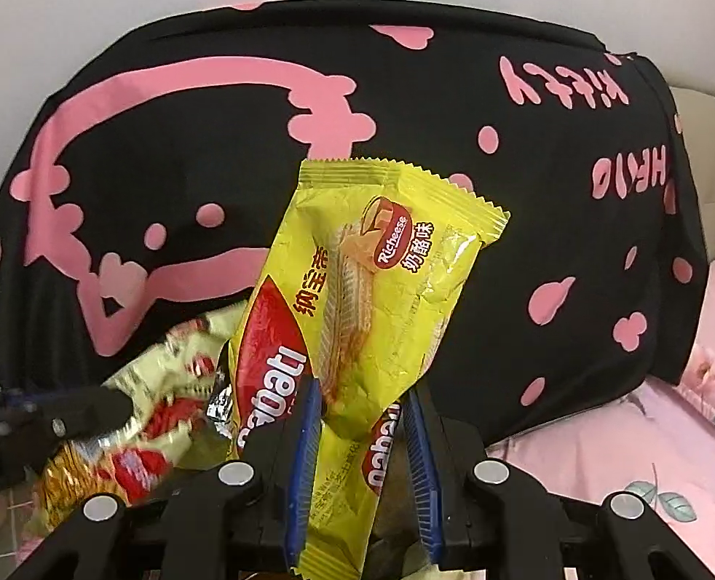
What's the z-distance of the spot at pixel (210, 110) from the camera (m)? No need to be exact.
0.30 m
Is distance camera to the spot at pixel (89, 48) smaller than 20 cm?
Nope
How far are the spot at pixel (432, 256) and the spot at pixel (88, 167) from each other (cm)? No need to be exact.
30 cm
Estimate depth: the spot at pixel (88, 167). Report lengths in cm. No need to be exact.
30 cm
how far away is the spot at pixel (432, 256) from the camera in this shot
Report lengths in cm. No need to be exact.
12 cm
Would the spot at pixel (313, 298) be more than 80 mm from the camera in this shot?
Yep
